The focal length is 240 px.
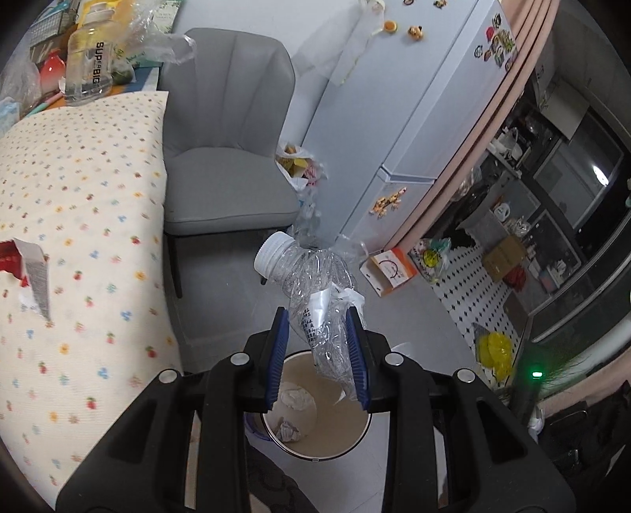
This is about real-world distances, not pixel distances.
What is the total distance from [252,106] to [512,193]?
2.768 m

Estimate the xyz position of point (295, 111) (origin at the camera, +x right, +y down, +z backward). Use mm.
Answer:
(-96, -677, -1013)

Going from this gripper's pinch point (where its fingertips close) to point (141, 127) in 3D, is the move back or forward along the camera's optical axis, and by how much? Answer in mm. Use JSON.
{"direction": "forward", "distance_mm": 111}

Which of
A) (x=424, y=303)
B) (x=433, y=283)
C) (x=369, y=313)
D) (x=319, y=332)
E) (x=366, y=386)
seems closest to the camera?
(x=366, y=386)

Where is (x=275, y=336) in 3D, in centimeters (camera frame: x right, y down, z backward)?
(-1.6, 3.3, -9.2)

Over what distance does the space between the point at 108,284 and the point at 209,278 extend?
0.881 metres

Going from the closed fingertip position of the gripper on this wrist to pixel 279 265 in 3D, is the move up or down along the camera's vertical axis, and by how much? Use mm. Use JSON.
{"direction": "up", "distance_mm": 27}

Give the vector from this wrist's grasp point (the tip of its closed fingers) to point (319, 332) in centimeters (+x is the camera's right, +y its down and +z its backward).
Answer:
(0.3, 1.1, -0.5)

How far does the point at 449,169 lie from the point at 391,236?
509 mm

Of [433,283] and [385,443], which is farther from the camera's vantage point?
[433,283]

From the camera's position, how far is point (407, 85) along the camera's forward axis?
648mm

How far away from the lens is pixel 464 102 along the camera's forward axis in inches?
25.91

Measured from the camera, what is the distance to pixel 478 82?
1.916 feet

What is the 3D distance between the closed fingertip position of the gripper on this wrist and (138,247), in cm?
14.1

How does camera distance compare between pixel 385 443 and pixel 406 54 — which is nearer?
pixel 406 54

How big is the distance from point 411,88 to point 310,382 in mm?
988

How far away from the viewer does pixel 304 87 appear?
926 millimetres

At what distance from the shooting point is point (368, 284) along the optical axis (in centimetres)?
126.5

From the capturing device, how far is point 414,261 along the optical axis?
1516mm

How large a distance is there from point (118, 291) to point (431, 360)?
1346 millimetres

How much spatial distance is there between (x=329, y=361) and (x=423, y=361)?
1193mm

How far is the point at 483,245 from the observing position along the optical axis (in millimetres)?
2319

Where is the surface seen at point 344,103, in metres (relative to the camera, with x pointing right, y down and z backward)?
(0.122, -0.634, -0.883)

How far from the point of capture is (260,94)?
2.351 ft

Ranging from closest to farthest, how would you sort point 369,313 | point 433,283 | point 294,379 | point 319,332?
point 319,332, point 294,379, point 369,313, point 433,283

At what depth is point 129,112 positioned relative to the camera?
256mm
